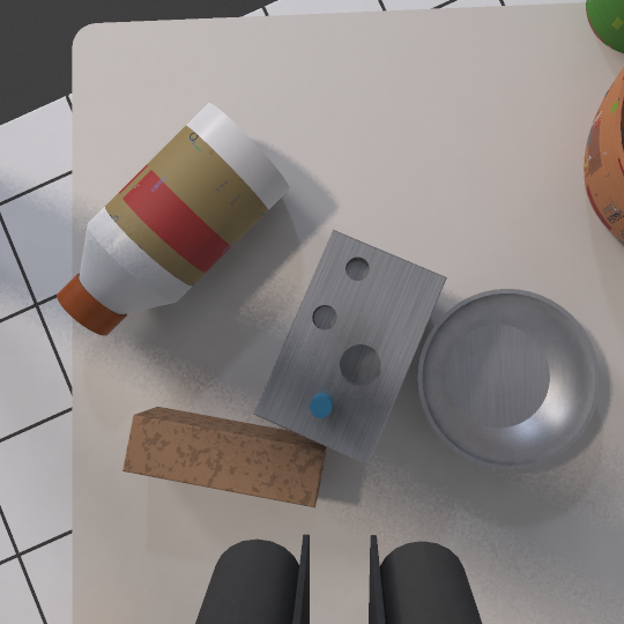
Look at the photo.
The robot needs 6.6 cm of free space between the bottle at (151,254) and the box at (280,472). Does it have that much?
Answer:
Nope.
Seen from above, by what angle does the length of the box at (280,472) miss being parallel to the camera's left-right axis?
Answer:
Approximately 10 degrees.
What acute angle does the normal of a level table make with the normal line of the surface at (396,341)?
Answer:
Approximately 0 degrees.
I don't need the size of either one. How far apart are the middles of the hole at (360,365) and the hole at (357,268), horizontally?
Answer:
Approximately 3.9 cm.
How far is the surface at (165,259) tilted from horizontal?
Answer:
Approximately 39 degrees.
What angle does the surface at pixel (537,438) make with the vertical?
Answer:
Approximately 43 degrees.
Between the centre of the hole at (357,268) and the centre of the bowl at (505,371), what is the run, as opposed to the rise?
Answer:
Approximately 8.7 cm.
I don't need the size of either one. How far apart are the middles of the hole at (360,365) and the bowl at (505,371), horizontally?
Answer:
Approximately 7.2 cm.
